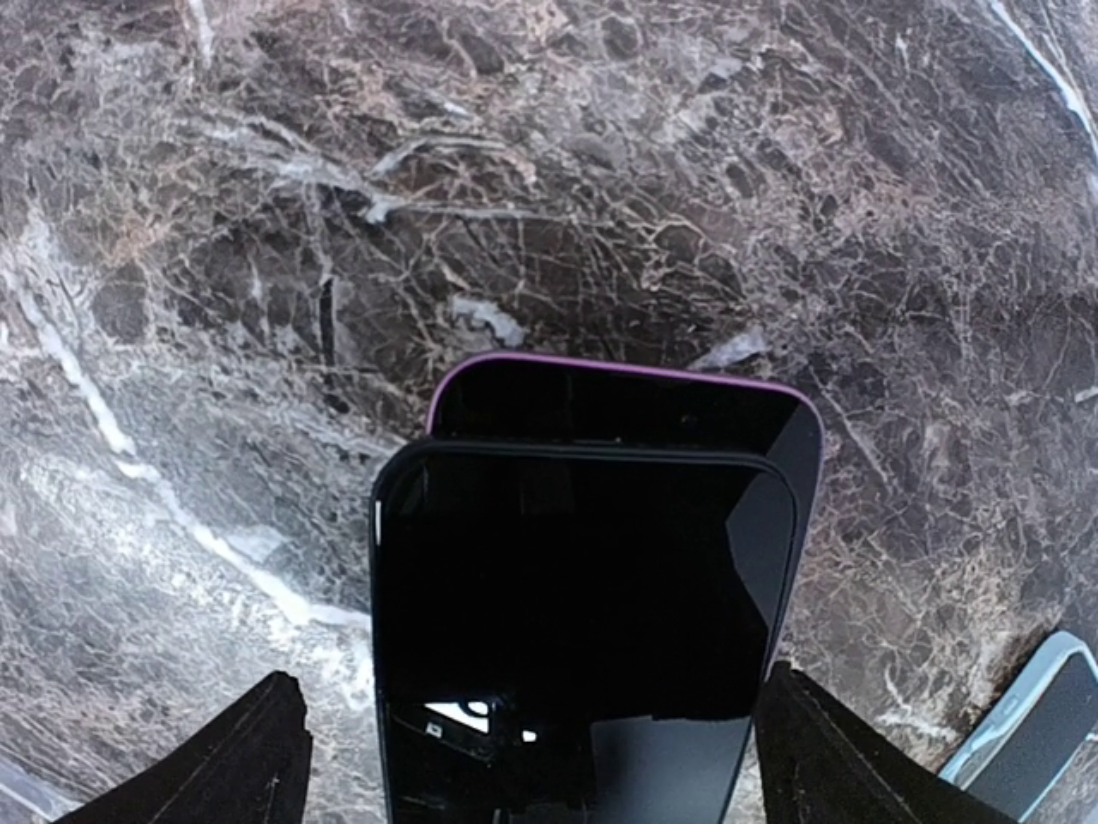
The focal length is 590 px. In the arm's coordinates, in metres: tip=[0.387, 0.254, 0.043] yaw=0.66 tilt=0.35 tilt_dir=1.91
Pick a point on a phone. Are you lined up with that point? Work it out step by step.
Phone: pixel (573, 627)
Going straight down, the gripper lands at: (534, 707)
Error right in the image ~ 0.006 m
Error up in the image ~ 0.016 m
Image right, in the arm's axes = (cos(yaw), sin(yaw)) = (cos(0.66), sin(0.66)) = (0.790, 0.613)
Image up, in the arm's axes = (-sin(yaw), cos(yaw)) = (-0.613, 0.790)
Move = error right * image right + error up * image up = 0.006 * (0.790, 0.613) + 0.016 * (-0.613, 0.790) = (-0.005, 0.016) m
Goal = tip + move = (0.387, 0.254) + (-0.005, 0.016) = (0.382, 0.270) m
Length of the move = sqrt((-0.005)**2 + 0.016**2) = 0.017 m
Lined up (within 0.02 m)? 0.017 < 0.02, so yes
